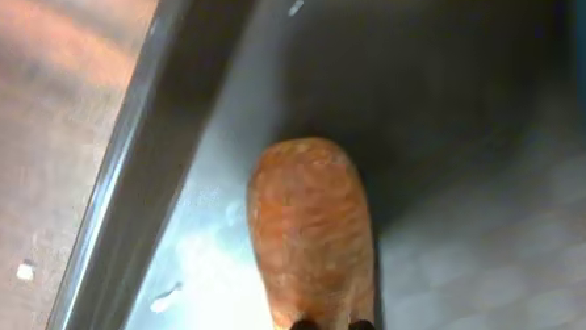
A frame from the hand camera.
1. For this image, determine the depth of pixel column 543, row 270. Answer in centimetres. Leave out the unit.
11.2
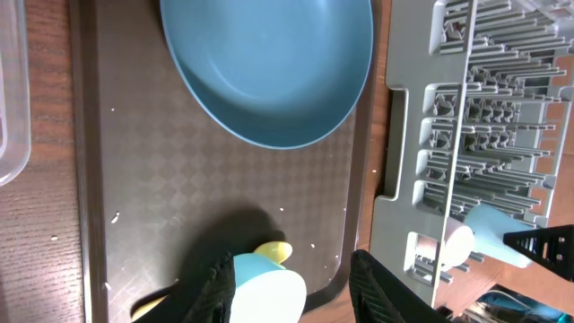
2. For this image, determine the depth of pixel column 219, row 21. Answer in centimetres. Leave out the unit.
24.8
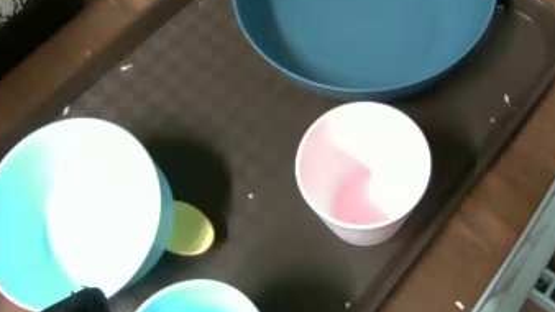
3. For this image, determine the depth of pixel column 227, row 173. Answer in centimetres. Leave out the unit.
40.2
